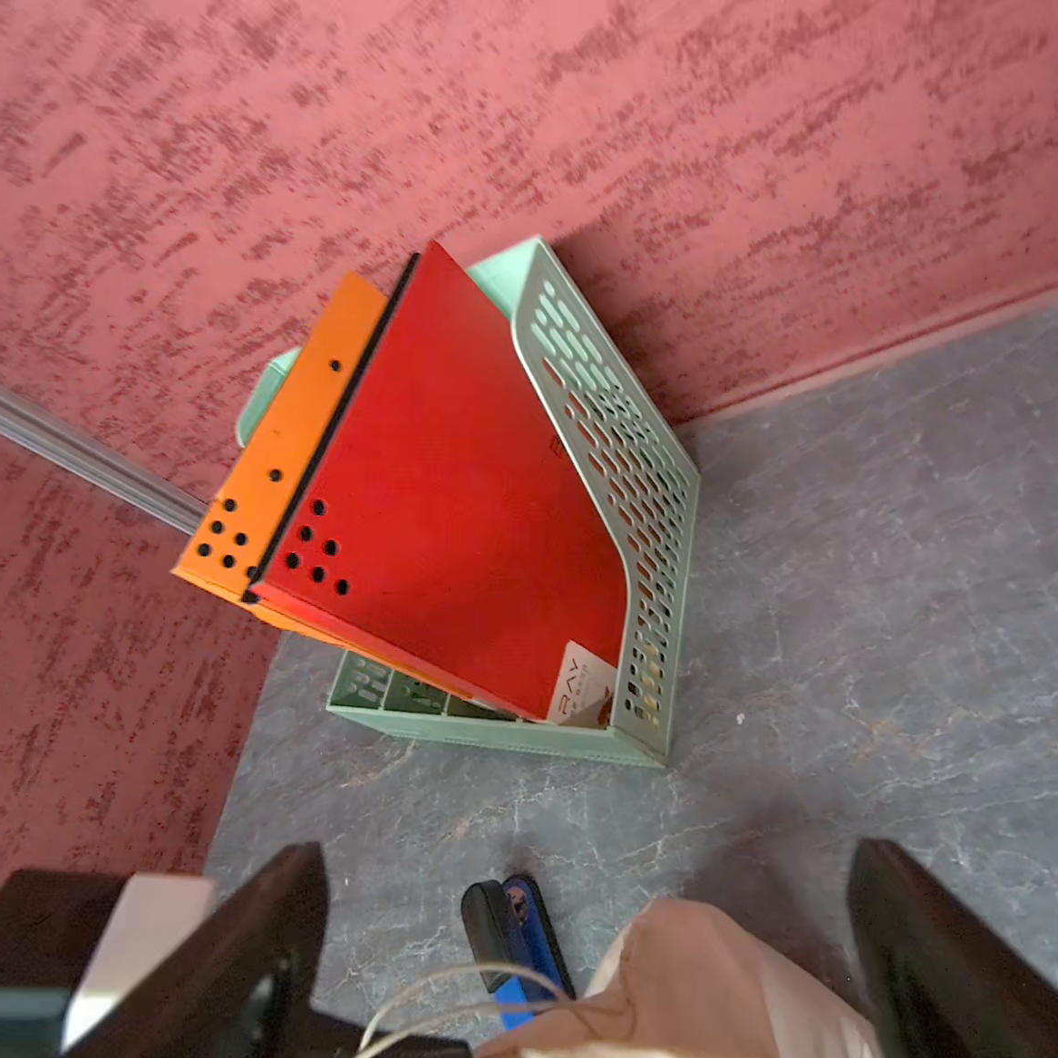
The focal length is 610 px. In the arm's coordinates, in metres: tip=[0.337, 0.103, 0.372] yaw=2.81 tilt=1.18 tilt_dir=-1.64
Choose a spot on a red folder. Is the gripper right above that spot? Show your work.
Red folder: at (441, 553)
Where the gripper would land: (923, 981)
Offset right in the image ~ -0.186 m
Offset up in the image ~ 0.199 m
Image right, in the arm's axes = (cos(yaw), sin(yaw)) = (cos(2.81), sin(2.81)) = (-0.946, 0.326)
Image up, in the arm's axes = (-sin(yaw), cos(yaw)) = (-0.326, -0.946)
Move = offset right * image right + offset up * image up = -0.186 * (-0.946, 0.326) + 0.199 * (-0.326, -0.946) = (0.111, -0.249) m
Goal = tip + move = (0.337, 0.103) + (0.111, -0.249) = (0.448, -0.146) m
Length of the move = sqrt(0.111**2 + (-0.249)**2) = 0.273 m
Lined up (within 0.02 m)? 0.273 >= 0.02, so no
